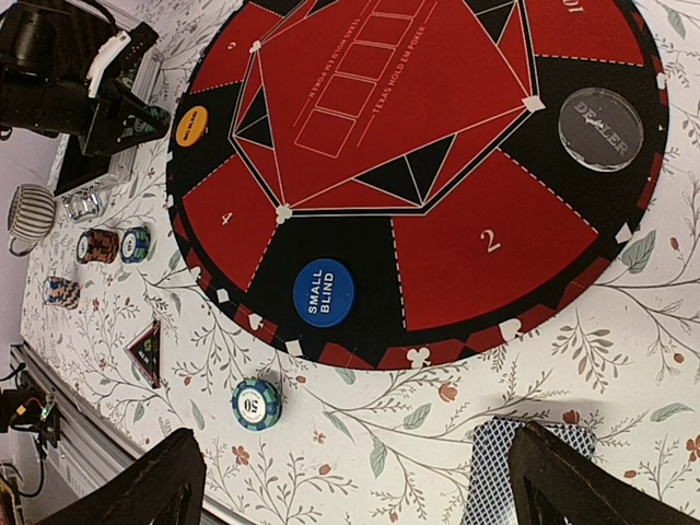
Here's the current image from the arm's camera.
Q1. If the image were displayed upside down on a monitor, which of the blue round button at x=324, y=287 or the triangle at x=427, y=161 would a viewer see further down the screen?
A1. the triangle

Q2. If the items were listed from top to bottom as they appear in the image, would the triangle come before the blue round button at x=324, y=287?
A2. yes

